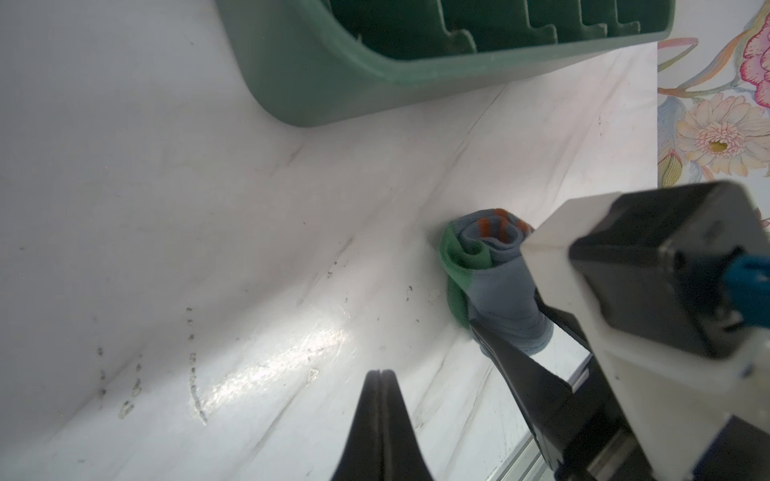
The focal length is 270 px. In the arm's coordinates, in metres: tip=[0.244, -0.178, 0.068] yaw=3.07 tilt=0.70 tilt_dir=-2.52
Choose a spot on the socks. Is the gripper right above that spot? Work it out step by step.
Socks: pixel (496, 291)
Where the gripper would land: (316, 331)
Offset right in the image ≈ 0.098 m
Offset up in the image ≈ 0.015 m
Image right, in the arm's axes = (cos(yaw), sin(yaw)) = (cos(3.07), sin(3.07)) = (-0.997, 0.072)
Image up, in the arm's axes = (-sin(yaw), cos(yaw)) = (-0.072, -0.997)
Move = offset right · image right + offset up · image up = 0.098 · (-0.997, 0.072) + 0.015 · (-0.072, -0.997) = (-0.099, -0.008) m
Goal = tip + move = (0.244, -0.178) + (-0.099, -0.008) = (0.145, -0.186) m
Length of the move = √((-0.099)² + (-0.008)²) = 0.099 m
Lined up (within 0.02 m)? 0.099 ≥ 0.02, so no
